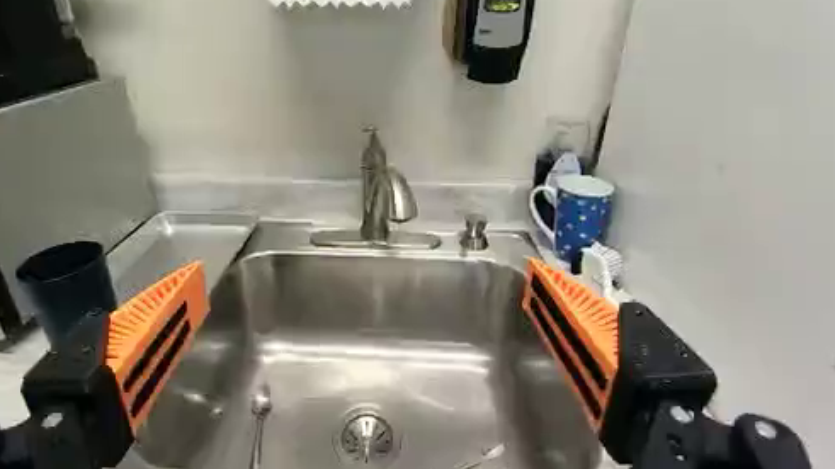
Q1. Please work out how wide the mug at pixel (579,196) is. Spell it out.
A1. One hundred forty-five millimetres

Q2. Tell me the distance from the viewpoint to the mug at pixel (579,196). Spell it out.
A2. Six hundred seventy-nine millimetres

